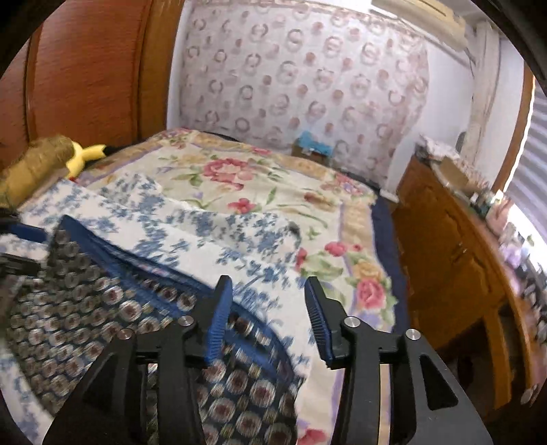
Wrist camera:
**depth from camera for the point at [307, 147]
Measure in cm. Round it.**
About 168 cm.

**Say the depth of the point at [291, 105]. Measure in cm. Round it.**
About 162 cm.

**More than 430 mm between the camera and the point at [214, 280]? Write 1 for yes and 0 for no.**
0

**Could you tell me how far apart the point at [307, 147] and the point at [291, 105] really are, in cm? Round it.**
About 41 cm.

